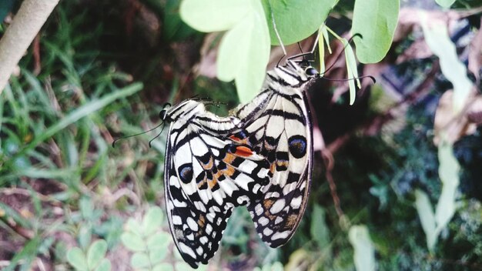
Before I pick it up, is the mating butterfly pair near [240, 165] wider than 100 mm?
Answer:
no
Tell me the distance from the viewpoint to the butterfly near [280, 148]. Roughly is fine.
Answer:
181 mm
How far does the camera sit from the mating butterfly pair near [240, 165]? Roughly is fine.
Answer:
177 mm
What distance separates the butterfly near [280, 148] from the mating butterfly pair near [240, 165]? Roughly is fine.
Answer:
12 mm
